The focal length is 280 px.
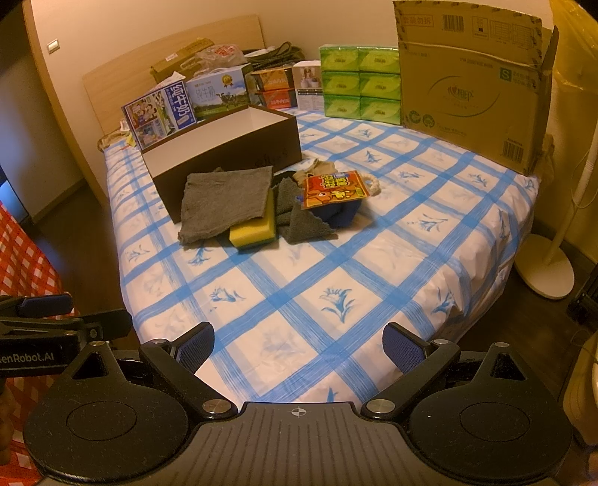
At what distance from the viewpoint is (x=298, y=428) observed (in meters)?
0.051

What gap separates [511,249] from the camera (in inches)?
17.57

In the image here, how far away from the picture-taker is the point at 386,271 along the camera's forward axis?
388mm

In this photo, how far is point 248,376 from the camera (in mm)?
312

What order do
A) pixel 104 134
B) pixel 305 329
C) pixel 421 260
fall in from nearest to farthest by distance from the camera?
pixel 305 329 < pixel 421 260 < pixel 104 134

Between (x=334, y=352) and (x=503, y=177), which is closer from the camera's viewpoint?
(x=334, y=352)

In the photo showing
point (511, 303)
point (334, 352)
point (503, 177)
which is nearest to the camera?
point (334, 352)

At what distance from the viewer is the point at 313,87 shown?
842 mm

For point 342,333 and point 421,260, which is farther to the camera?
point 421,260

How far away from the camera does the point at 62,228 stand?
1829mm

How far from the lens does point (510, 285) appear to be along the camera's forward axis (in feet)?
2.750

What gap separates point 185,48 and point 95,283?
1.544 metres

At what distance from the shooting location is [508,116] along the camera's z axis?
1.455 ft

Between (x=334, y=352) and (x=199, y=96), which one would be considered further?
(x=199, y=96)

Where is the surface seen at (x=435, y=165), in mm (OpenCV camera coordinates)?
(317, -213, 563)

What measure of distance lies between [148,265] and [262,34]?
209.2cm

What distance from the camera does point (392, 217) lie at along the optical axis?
18.40 inches

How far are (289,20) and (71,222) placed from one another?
7.746 feet

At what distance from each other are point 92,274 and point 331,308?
5.178ft

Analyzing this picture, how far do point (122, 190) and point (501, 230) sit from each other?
100.6 cm

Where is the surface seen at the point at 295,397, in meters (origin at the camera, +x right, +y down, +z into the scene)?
(-0.003, 0.156, 0.287)

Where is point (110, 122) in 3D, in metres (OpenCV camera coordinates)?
(-1.227, -0.888, 1.365)

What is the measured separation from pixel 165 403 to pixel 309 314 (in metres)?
0.314
